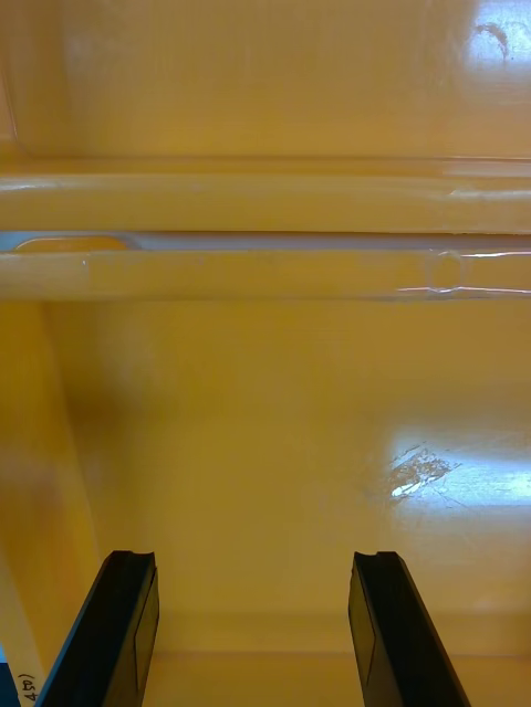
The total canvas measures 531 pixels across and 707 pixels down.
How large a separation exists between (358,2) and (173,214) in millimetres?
109

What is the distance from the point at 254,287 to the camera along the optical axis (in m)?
0.124

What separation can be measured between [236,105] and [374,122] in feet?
0.176

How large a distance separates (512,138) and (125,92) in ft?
0.497

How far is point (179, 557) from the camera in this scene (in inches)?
10.25

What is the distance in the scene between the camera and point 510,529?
0.822ft

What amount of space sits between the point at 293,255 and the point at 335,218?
16 mm

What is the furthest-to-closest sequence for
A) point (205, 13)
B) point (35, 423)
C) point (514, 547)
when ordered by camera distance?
point (514, 547), point (35, 423), point (205, 13)

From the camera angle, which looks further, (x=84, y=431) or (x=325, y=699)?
(x=325, y=699)

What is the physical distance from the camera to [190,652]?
29.3cm

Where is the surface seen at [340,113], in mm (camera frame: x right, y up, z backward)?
(32, 93, -167)

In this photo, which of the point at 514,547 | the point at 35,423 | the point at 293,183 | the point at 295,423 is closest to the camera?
the point at 293,183

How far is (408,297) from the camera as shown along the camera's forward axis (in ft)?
0.409

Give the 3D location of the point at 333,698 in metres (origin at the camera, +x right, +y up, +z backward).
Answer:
(0.048, -0.213, -0.266)

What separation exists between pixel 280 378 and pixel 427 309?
75mm

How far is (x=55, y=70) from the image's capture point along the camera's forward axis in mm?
162

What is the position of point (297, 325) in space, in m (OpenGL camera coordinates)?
(0.019, 0.013, -0.202)

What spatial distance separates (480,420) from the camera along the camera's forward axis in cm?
22.1

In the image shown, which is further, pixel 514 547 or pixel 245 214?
pixel 514 547

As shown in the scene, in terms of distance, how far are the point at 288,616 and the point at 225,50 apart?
0.309 metres

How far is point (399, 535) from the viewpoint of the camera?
253 millimetres

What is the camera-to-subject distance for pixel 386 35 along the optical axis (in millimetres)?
157
